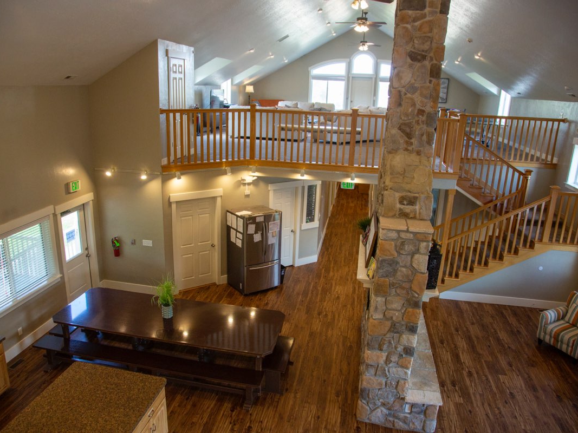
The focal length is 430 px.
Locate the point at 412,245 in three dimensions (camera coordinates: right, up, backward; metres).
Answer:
(1.29, -0.31, -4.54)

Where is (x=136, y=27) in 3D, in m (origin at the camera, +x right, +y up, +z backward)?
(-2.10, 2.61, -5.90)

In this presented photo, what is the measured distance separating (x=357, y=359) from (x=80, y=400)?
3945 mm

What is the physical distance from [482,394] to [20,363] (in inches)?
247

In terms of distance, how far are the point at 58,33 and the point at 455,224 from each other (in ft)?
27.3

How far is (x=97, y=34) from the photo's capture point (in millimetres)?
5465

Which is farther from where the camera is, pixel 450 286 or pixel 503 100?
pixel 503 100

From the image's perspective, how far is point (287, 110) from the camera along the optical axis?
769cm

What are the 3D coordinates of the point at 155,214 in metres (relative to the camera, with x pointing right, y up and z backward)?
(-2.34, 0.04, -7.52)

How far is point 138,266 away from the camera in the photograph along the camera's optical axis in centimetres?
789

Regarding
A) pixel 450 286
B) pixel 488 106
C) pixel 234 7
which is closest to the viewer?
pixel 234 7

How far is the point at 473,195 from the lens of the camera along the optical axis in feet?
29.4

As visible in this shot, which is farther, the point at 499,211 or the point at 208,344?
the point at 499,211

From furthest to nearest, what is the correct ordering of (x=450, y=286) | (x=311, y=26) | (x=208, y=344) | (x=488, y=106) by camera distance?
1. (x=488, y=106)
2. (x=311, y=26)
3. (x=450, y=286)
4. (x=208, y=344)

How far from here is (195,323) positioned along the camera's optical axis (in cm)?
569

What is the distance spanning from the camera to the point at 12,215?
18.8 feet

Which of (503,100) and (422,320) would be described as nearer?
(422,320)

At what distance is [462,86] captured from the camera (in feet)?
47.9

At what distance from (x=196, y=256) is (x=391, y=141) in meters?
4.86

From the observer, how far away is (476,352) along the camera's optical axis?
6726 millimetres

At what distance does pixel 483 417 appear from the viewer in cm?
539

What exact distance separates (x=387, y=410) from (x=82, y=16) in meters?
5.68

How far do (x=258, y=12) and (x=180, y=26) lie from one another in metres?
1.67
